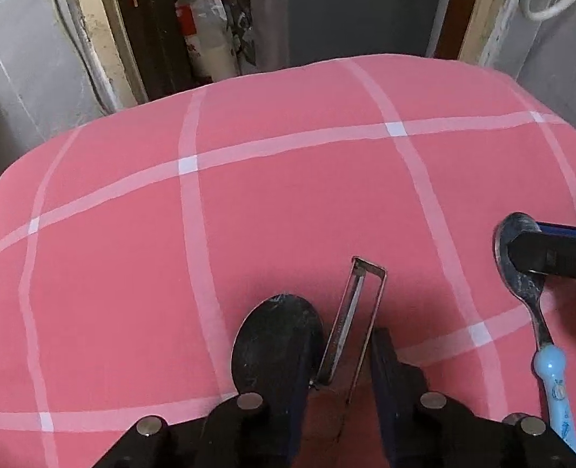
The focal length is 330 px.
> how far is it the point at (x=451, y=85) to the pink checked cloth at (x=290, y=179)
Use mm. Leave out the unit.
125
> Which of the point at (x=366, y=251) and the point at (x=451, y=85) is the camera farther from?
point at (x=451, y=85)
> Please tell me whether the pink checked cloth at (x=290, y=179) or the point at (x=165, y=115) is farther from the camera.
point at (x=165, y=115)
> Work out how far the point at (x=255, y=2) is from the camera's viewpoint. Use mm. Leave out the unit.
1021
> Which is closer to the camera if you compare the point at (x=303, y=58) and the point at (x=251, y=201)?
point at (x=251, y=201)
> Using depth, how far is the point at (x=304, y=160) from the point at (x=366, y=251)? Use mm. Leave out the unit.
50
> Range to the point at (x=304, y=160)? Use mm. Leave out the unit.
149
